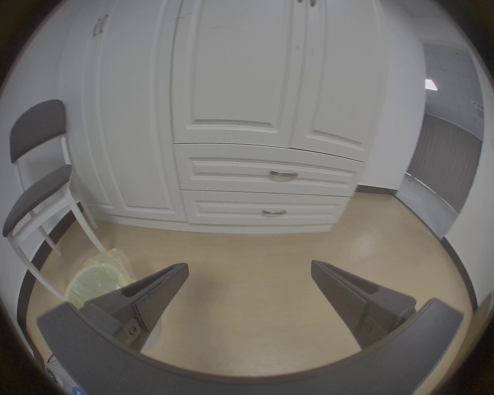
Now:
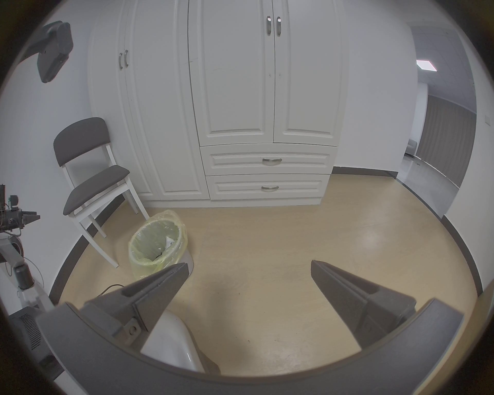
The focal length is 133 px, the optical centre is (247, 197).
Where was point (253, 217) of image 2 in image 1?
[248, 251]
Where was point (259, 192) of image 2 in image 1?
[258, 217]
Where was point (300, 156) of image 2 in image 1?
[321, 172]
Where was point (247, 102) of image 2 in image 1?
[258, 80]
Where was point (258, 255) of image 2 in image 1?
[258, 314]
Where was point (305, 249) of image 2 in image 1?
[320, 299]
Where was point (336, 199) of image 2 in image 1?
[345, 223]
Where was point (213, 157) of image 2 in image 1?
[193, 162]
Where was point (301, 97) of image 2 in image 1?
[335, 88]
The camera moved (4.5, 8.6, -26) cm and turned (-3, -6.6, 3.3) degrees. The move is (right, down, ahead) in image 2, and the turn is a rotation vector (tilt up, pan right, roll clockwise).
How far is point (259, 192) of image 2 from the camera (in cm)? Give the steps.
In image 1: (258, 217)
Lens distortion: small
With the camera's turn undone = (258, 217) rotated by (3, 6.6, -3.3) degrees = (274, 209)
Shift in y = 209 - 192 = 17 px
Pixels from centre = 209 - 197 = 12 px
Depth = (focal length * move down - pixels from centre * move ahead) / shift = (133 * 8.6 - 12 * (-26)) / 17 = (1143.8 - (-312)) / 17 = 1455.8 / 17 = 85.6 cm
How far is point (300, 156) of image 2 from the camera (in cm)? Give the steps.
In image 1: (321, 172)
Lens distortion: too large to triangulate
Depth by eye ~ 70.7 cm
